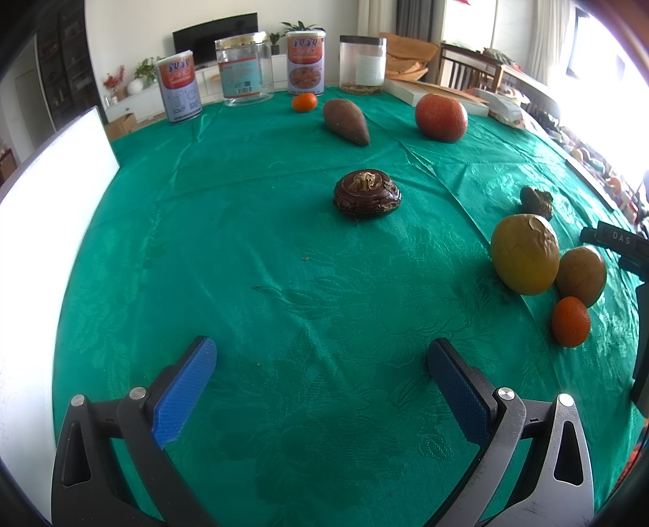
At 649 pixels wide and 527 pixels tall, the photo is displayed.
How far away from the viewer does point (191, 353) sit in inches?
3.61

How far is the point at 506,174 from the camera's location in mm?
216

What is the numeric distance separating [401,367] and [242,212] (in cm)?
14.1

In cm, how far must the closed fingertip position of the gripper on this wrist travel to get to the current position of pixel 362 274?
4.0

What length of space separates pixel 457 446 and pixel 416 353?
5.4cm

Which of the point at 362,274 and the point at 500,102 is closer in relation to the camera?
the point at 362,274

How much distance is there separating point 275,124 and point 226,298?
236 millimetres

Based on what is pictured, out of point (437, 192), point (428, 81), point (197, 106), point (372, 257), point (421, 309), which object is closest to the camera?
point (421, 309)

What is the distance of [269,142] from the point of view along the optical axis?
233 mm

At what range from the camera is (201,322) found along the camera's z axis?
119 millimetres

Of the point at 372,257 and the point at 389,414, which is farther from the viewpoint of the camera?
the point at 372,257

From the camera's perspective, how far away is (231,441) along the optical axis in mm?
85

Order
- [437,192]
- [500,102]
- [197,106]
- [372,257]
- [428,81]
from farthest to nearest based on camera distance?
[428,81] > [500,102] > [197,106] > [437,192] > [372,257]

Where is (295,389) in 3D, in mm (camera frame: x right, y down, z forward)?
(-12, 53, 102)

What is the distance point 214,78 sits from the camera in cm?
171.0

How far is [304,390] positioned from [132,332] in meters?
0.105

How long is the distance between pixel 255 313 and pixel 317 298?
0.033 metres

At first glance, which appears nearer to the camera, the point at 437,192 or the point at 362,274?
the point at 362,274

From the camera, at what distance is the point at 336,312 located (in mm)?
124

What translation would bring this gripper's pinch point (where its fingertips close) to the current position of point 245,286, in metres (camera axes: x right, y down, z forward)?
(-0.042, -0.025, 0.002)

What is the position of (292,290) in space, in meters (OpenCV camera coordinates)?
(-0.016, 0.011, 0.132)

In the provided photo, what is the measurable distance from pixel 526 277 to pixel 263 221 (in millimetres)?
169

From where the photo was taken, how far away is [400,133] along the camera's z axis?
0.255 metres

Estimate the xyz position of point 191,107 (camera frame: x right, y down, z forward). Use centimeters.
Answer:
(-20.9, -25.8, 30.0)

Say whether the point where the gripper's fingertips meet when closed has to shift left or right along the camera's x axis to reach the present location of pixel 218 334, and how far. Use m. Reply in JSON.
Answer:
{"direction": "left", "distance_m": 0.052}

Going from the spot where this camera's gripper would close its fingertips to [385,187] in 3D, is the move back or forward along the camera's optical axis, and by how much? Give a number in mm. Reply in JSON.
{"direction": "forward", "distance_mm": 22}

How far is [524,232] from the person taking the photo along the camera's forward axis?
10.6 cm
